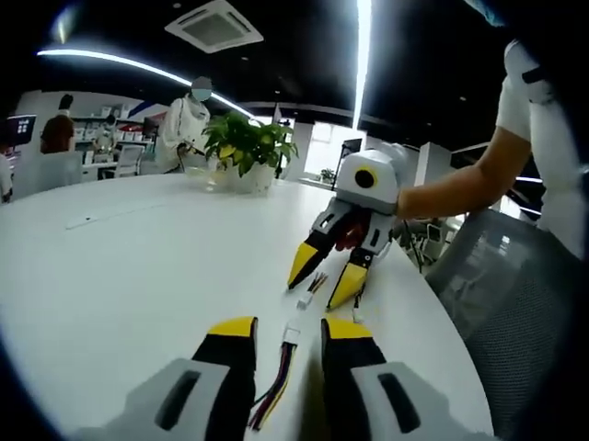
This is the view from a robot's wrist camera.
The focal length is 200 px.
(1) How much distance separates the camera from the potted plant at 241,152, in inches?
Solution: 24 inches.
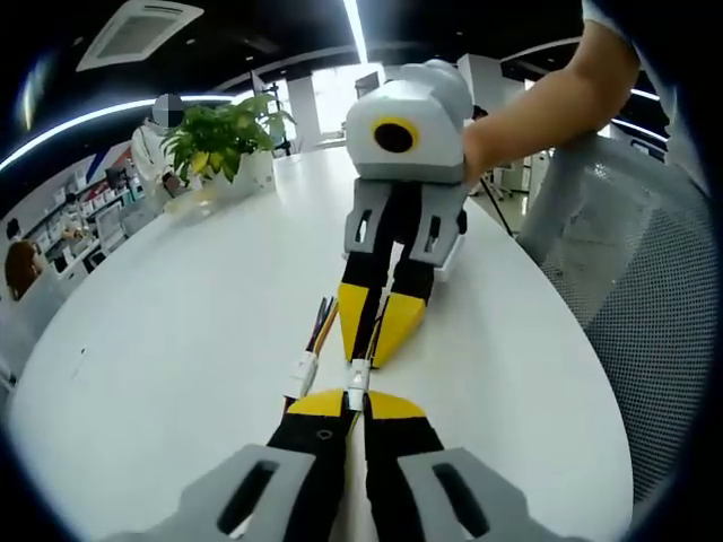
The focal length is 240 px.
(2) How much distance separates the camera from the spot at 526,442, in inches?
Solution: 3 inches.
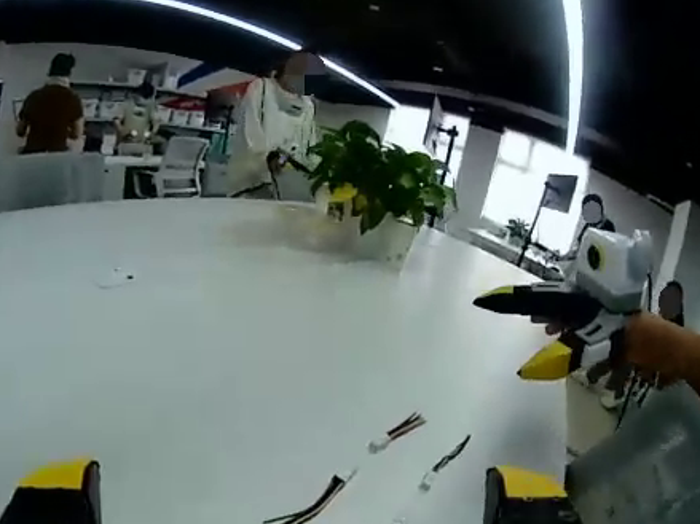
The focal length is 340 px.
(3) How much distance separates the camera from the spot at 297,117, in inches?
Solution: 60 inches.
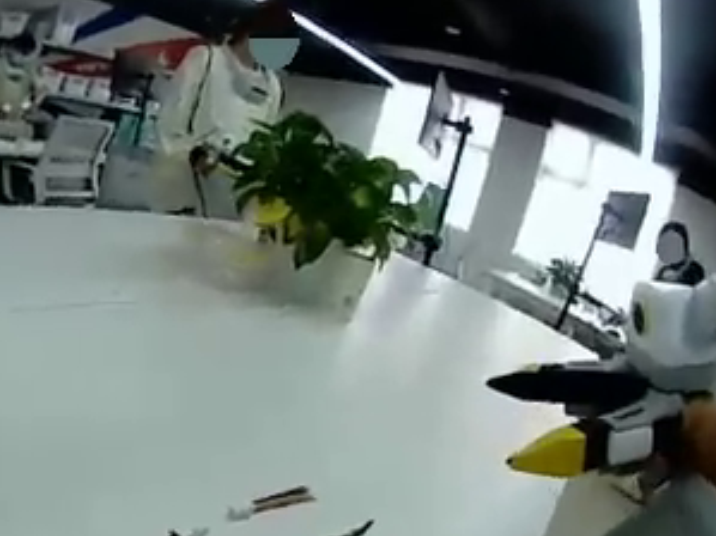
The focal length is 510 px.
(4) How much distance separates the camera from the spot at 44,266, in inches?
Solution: 26 inches.
